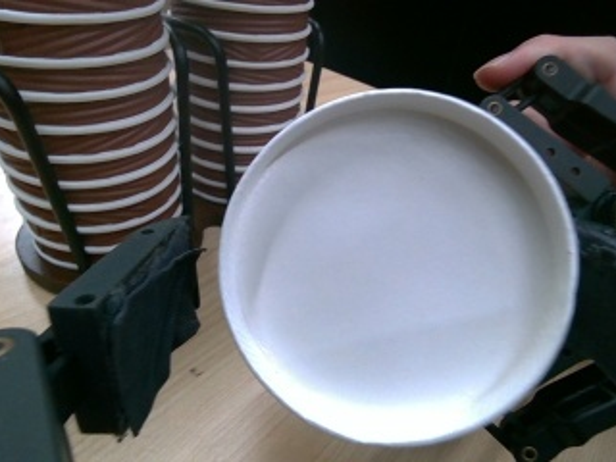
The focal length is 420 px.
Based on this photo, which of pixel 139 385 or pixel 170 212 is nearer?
pixel 139 385

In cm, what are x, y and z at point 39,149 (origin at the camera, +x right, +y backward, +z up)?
(-11.2, -17.9, 3.4)

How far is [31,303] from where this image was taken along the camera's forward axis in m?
0.23

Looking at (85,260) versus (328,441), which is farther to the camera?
(85,260)

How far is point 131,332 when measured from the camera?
74mm

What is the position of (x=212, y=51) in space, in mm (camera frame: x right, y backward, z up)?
(-52, -231, 99)

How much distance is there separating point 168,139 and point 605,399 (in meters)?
0.22

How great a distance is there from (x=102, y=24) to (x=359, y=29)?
115.5cm

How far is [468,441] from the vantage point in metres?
0.19

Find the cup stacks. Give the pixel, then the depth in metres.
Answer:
[66, 124], 0.182 metres

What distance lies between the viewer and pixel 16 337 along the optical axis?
6.8cm

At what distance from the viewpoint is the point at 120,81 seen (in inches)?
7.24

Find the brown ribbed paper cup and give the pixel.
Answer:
(397, 264)

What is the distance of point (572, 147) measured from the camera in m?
0.14

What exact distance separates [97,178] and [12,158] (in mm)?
38

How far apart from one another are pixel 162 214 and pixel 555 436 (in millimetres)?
210

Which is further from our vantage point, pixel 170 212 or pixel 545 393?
pixel 170 212

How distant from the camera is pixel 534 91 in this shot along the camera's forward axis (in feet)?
0.45

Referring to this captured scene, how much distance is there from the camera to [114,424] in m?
0.07
